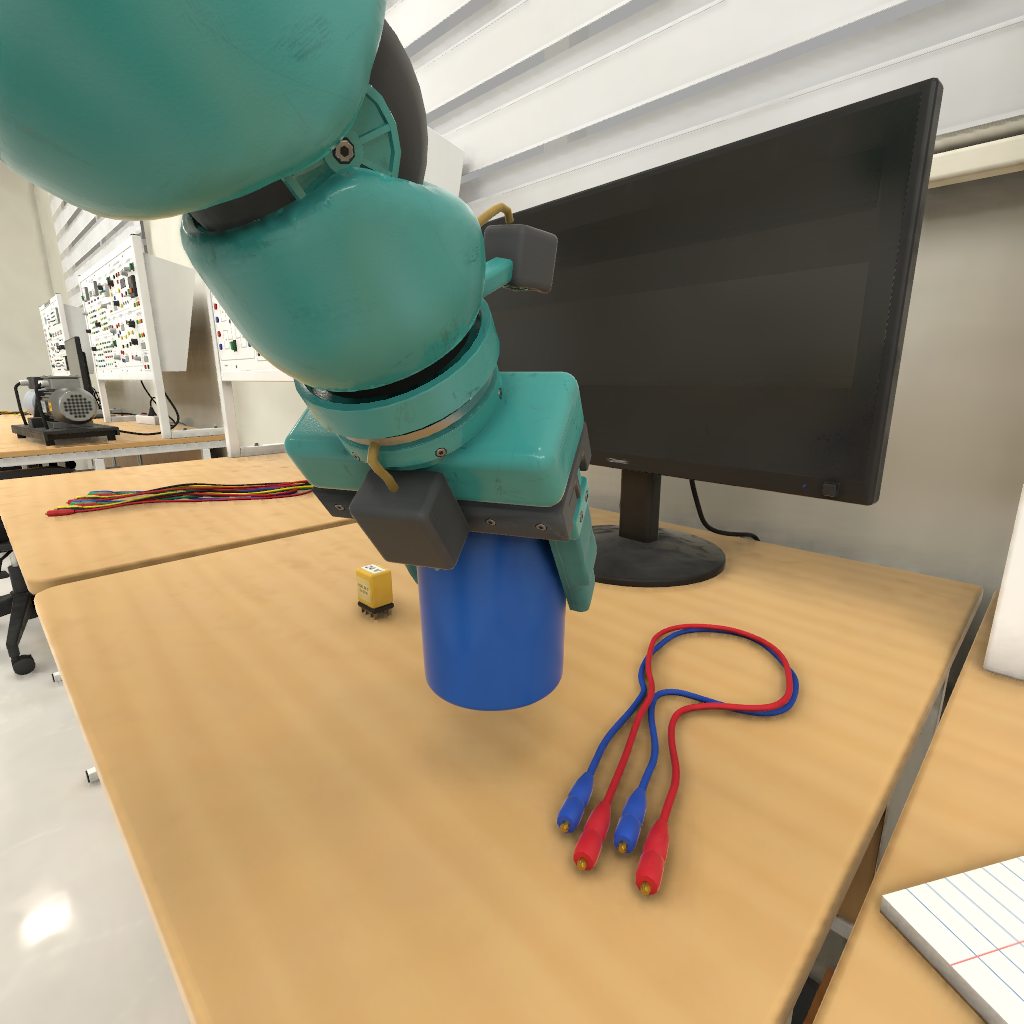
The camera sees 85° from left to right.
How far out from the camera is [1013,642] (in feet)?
1.240

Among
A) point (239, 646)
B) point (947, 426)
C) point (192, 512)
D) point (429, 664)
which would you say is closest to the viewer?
point (429, 664)

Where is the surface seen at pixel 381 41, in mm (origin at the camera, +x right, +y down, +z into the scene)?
(-28, -101, 119)

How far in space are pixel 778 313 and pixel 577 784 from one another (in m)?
0.396

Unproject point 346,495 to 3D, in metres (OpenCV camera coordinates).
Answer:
(-0.069, -0.007, 0.231)

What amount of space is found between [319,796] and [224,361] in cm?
133.9

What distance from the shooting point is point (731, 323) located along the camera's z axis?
1.592 feet

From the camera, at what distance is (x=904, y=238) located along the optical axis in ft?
1.266

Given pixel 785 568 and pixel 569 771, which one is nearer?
pixel 569 771

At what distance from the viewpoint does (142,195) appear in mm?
106

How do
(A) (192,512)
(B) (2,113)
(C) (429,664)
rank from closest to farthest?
1. (B) (2,113)
2. (C) (429,664)
3. (A) (192,512)

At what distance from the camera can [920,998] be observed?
7.43 inches

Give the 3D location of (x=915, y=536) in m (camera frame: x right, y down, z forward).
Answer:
(0.451, 0.027, 0.617)

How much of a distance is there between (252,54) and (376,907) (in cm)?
27.0

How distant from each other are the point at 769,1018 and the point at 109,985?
1.189 metres

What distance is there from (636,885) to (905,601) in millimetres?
428

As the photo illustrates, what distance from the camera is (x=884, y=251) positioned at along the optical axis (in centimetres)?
39.5

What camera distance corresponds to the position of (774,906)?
22.1 cm

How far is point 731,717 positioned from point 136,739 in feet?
1.176

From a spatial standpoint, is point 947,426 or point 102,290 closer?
point 947,426

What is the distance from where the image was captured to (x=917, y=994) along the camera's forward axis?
190mm

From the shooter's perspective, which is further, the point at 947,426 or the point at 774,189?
the point at 947,426

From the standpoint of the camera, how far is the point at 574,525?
220mm
